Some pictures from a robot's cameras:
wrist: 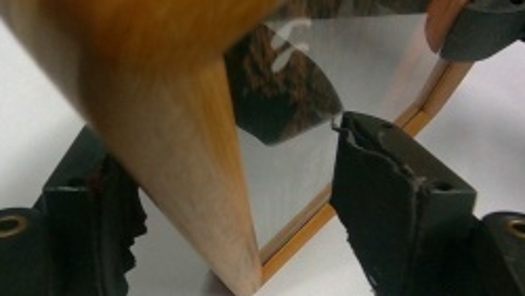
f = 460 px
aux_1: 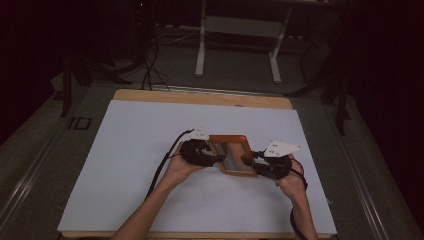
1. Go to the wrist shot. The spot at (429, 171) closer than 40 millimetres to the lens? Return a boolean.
False
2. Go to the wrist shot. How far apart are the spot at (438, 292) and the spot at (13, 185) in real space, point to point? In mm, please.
160
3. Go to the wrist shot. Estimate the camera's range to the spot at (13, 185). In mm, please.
175
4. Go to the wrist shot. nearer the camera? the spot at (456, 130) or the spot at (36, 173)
spot at (36, 173)
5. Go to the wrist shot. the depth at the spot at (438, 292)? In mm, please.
84
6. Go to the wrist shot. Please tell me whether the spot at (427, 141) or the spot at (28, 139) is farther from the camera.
spot at (427, 141)
